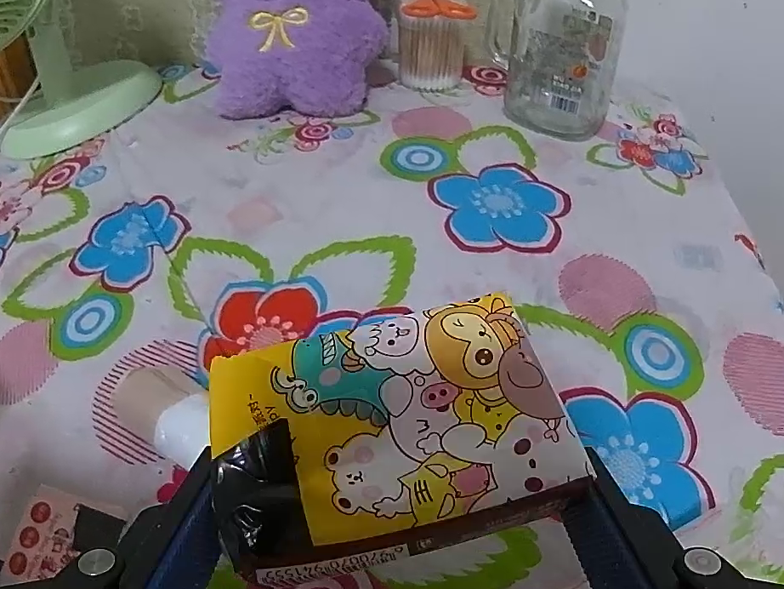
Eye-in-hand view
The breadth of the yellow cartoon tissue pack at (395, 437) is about 48 millimeters.
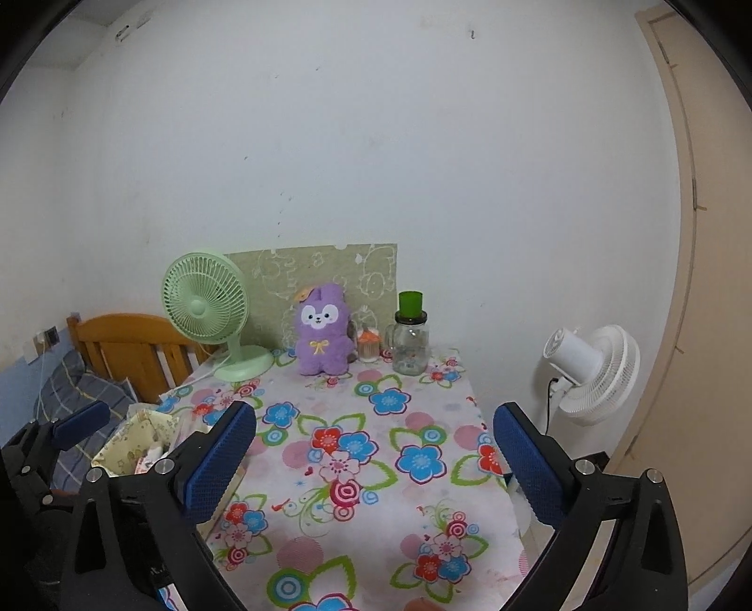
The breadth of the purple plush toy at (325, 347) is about 124 millimeters.
